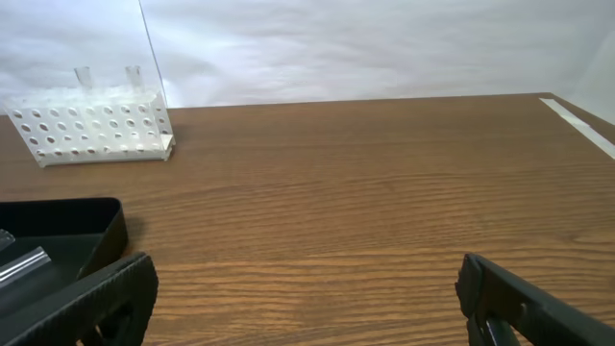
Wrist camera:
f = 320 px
Does the tube at pixel column 19, row 266 lie farther from the camera than the rack at pixel column 91, row 125? Yes or no? -> no
How far away from the viewer does point column 74, row 228 sit? -> around 12.8 inches
Check: point column 306, row 262 nearer than 22 inches to camera? Yes or no? -> yes
is point column 121, row 89 behind point column 420, row 248 depth-wise
Yes or no? -> yes
